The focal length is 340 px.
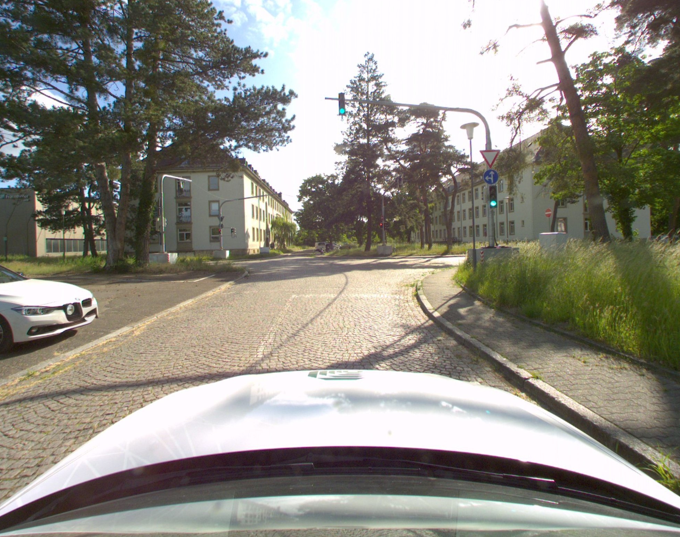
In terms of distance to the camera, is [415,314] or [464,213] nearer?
[415,314]

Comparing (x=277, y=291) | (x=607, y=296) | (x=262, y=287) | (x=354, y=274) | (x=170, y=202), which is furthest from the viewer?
(x=170, y=202)

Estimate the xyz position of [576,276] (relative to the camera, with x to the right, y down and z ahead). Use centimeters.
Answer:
(430, 14, 629)

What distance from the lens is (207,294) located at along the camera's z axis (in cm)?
1116

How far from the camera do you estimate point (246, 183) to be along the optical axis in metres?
46.1

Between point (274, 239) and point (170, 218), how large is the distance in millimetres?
26672

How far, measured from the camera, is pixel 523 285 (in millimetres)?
6995

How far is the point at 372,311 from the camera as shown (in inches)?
302

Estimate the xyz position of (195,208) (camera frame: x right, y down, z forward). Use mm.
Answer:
(-19853, -8062, 44909)

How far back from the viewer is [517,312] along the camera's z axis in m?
6.36

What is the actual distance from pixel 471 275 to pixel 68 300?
971 centimetres

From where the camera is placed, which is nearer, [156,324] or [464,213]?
[156,324]

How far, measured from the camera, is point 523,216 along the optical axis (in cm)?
4950

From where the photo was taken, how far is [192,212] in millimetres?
44949

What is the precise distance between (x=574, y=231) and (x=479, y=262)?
148ft

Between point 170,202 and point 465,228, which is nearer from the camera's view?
point 170,202

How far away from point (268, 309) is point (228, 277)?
856 centimetres

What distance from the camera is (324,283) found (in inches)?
499

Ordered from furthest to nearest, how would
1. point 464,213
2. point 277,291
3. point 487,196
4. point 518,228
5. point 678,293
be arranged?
point 464,213
point 487,196
point 518,228
point 277,291
point 678,293

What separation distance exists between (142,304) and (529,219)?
5126cm

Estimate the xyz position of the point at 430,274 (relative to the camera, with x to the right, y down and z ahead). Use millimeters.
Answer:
(3951, 242, 15067)

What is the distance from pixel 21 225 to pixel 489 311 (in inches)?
2364

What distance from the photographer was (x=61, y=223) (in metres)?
36.0
